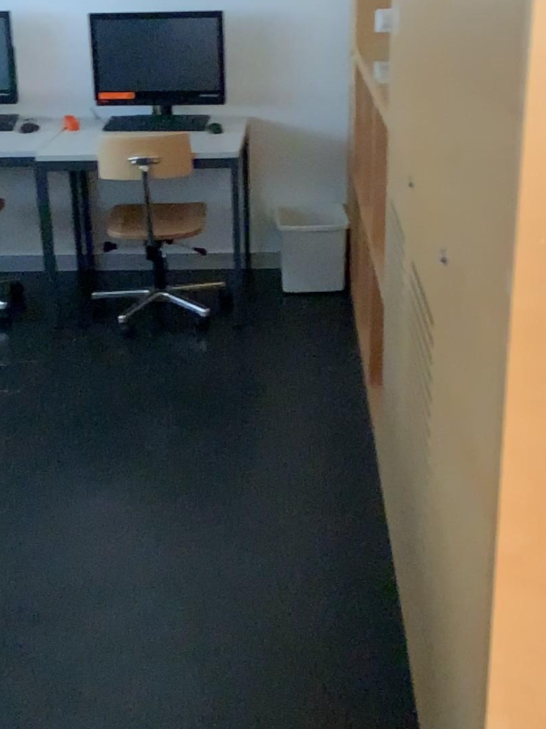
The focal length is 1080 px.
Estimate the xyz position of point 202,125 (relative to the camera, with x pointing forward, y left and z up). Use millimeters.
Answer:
(4532, 300, 1019)

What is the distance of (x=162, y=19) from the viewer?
454cm

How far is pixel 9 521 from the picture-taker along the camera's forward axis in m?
3.00

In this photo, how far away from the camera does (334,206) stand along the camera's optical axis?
15.9 ft

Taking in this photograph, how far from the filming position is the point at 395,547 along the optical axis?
7.93 ft

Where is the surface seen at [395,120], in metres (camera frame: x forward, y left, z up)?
(2.26, -0.26, 0.52)

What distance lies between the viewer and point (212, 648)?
8.15 ft

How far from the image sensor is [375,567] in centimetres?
277

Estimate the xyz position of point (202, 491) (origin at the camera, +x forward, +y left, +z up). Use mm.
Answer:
(3149, 206, -367)

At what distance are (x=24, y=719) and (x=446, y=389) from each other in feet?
3.69

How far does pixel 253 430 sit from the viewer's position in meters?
3.51

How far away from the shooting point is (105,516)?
9.91 ft

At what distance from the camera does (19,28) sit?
473cm
